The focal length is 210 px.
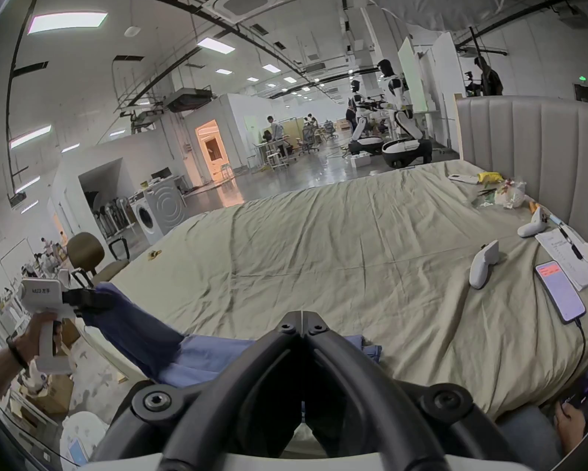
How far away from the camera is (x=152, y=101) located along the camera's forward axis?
5480mm

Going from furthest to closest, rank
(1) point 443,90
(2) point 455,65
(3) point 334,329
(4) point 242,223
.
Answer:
(1) point 443,90, (2) point 455,65, (4) point 242,223, (3) point 334,329

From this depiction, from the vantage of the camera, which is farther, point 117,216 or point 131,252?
point 117,216

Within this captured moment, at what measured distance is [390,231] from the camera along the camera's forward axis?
22.70 inches

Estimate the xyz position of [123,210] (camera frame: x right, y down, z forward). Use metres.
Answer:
(-5.834, -0.754, 5.660)

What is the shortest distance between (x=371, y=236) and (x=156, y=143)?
8.708 m

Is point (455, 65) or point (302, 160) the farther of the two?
point (302, 160)

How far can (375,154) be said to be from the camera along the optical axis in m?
3.554

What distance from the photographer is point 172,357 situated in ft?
1.231

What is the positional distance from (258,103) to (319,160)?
13.935 feet

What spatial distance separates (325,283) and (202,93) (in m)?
8.088

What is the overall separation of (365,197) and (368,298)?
0.548 m

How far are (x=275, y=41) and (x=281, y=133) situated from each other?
4087 mm

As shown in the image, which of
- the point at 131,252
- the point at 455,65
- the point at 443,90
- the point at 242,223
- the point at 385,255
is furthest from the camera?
the point at 131,252

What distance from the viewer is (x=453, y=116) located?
2171 mm

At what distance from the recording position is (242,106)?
661.2 centimetres

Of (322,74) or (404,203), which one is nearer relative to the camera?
(404,203)

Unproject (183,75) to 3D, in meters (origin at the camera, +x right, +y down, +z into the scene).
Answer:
(-4.172, -5.784, 5.540)

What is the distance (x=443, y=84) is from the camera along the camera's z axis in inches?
80.81

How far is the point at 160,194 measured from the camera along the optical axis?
2507 mm

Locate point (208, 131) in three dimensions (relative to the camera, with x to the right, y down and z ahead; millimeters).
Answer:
(-3308, -3913, 6979)

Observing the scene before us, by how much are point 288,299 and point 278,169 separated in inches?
213.45

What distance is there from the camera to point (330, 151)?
18.530 feet
